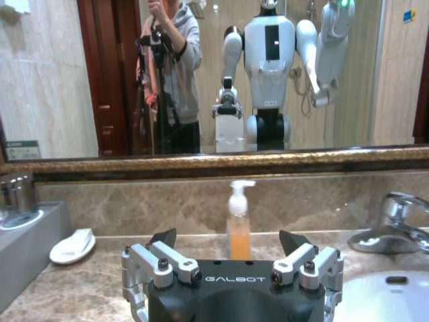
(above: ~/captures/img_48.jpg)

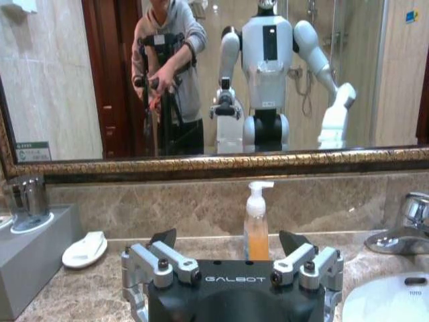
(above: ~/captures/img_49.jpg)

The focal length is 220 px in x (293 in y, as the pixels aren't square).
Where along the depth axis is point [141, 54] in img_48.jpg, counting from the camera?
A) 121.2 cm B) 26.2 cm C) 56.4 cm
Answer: A
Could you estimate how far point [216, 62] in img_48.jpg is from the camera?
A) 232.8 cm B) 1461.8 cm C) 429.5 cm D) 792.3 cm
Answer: A
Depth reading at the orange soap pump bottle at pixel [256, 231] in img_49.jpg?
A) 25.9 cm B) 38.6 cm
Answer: B
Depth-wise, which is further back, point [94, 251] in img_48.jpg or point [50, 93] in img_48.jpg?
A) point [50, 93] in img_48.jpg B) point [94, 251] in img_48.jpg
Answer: A
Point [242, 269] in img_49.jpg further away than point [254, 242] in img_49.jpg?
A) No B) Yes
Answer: A
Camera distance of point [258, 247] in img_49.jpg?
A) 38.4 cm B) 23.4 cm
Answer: A
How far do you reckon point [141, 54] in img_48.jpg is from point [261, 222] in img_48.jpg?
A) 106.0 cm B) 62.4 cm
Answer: A
